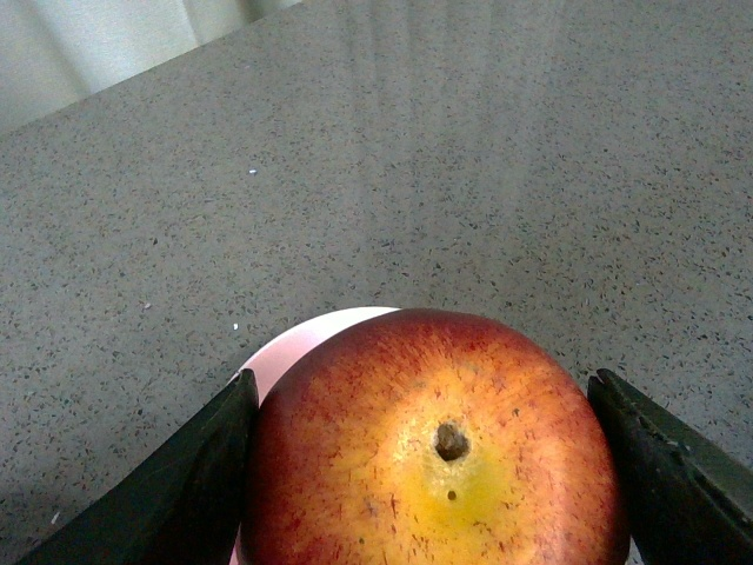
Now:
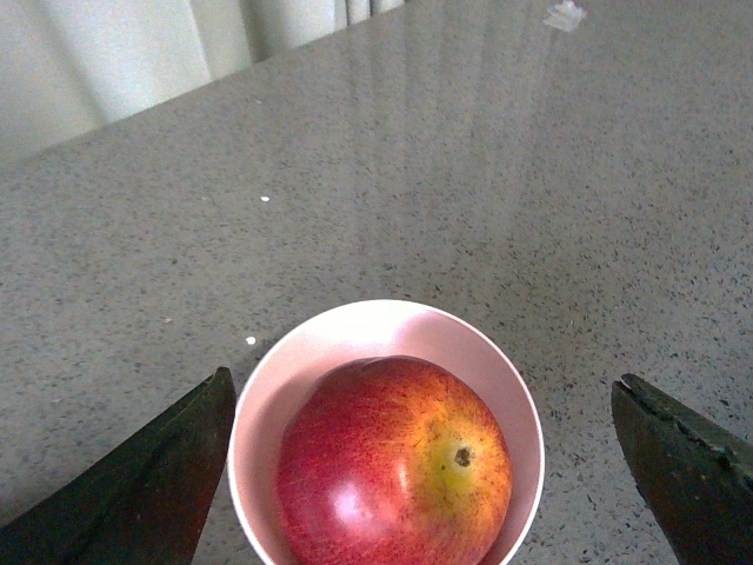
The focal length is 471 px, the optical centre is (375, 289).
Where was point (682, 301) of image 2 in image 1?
[712, 279]
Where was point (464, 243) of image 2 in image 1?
[468, 215]
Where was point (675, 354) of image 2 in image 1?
[704, 336]
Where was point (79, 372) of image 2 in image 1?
[53, 362]
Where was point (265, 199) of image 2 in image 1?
[253, 172]
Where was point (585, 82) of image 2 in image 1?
[604, 35]
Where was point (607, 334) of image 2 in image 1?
[627, 314]
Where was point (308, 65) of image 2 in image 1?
[302, 25]
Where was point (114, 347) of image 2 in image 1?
[91, 335]
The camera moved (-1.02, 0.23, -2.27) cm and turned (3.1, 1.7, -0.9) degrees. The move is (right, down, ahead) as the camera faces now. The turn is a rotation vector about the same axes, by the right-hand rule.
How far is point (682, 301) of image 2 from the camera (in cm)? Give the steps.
In image 1: (712, 279)
Lens distortion: small
With the camera's turn undone = (712, 279) rotated by (-3.1, -1.7, 0.9) degrees = (691, 310)
Shift in x = 691 − 682 = 9 px, too small to triangulate
Depth by eye ≈ 26.5 cm
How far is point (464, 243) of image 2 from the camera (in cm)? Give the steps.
In image 1: (468, 215)
Lens distortion: small
With the camera's turn undone = (468, 215) rotated by (-3.1, -1.7, 0.9) degrees = (454, 243)
Shift in x = 454 − 464 = -10 px
Pixels from centre = 454 − 375 = 79 px
Depth = (focal length × move right − pixels from centre × move ahead) / shift = (471 × (-1.02) − 79 × (-2.27)) / (-10) = (-480.42 − (-179.33)) / (-10) = -301.09 / (-10) = 30.1 cm
